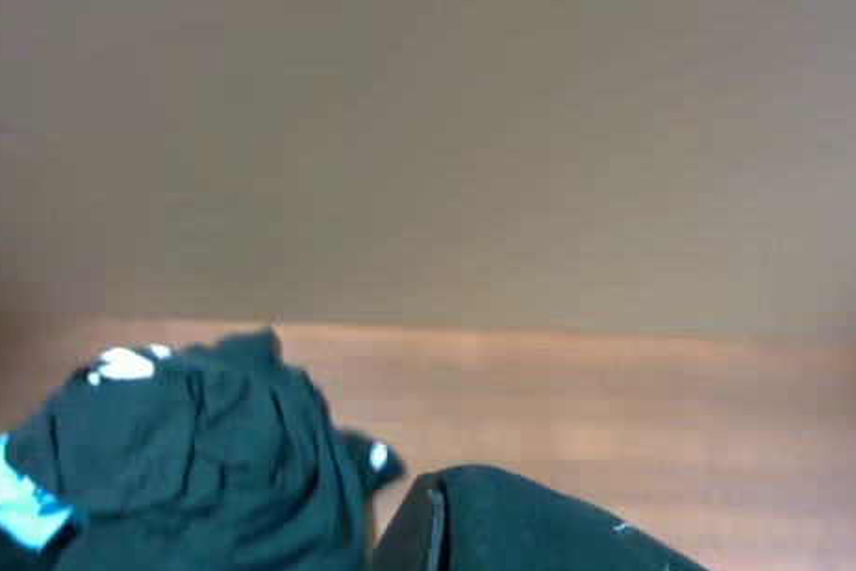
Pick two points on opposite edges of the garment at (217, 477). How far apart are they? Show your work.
Actual span ≈ 28.4 cm
Opposite edges: (36, 482), (360, 474)
Span in pixels = √((360 - 36)² + (482 - 474)²) = 324 px
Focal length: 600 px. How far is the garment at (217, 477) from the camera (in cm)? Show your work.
Distance = focal length · actual span / span in pixels = 600 · 28.4 / 324 = 52.6 cm
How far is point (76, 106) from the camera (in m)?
0.56
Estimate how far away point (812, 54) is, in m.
0.52
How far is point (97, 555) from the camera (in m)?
0.51
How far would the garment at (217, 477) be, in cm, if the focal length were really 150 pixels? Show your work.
Distance = focal length · actual span / span in pixels = 150 · 28.4 / 324 = 13.1 cm
